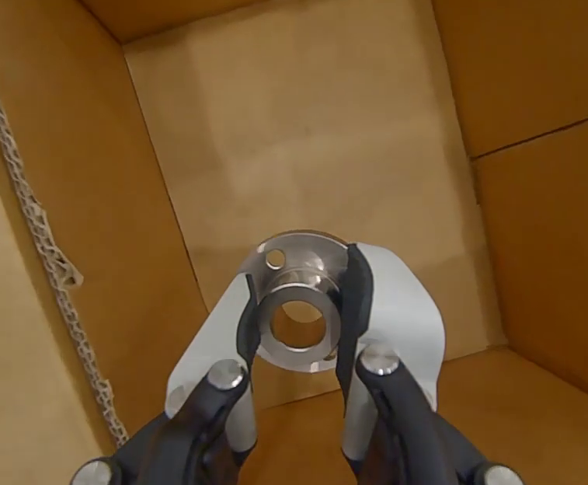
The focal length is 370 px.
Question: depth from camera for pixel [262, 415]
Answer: 0.271 metres.

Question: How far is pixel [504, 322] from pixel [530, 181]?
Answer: 0.117 metres.

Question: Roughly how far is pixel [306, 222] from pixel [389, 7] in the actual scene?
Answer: 0.159 metres.

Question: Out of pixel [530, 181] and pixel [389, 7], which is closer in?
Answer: Pixel [530, 181].

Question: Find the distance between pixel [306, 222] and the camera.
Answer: 0.275 metres.

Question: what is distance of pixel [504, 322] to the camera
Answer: 0.271 metres.

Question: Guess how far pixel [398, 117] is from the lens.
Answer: 0.269 metres.

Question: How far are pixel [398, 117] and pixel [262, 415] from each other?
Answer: 0.241 metres.

